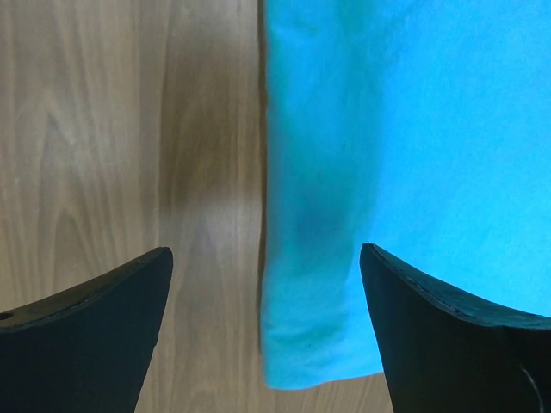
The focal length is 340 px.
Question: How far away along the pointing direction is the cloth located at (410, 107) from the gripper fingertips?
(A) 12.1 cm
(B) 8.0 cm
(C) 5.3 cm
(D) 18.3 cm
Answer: C

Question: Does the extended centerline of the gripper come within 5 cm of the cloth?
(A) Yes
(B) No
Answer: B

